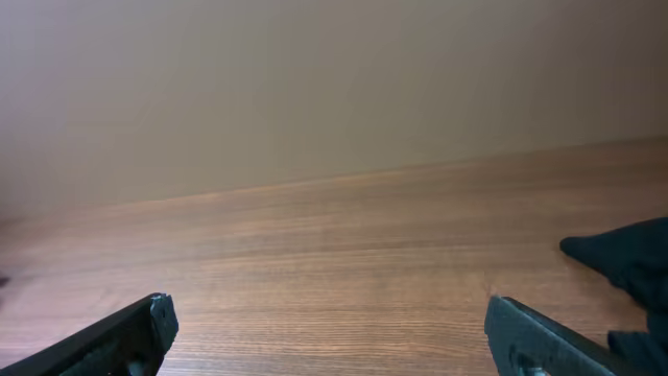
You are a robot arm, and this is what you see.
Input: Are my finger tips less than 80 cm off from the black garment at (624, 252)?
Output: Yes
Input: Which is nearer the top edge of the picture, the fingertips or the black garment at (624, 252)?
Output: The black garment at (624, 252)
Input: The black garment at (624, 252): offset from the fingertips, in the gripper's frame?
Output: Right by 27.5 cm; down by 11.6 cm; forward by 19.2 cm
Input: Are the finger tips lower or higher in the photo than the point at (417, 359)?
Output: Higher
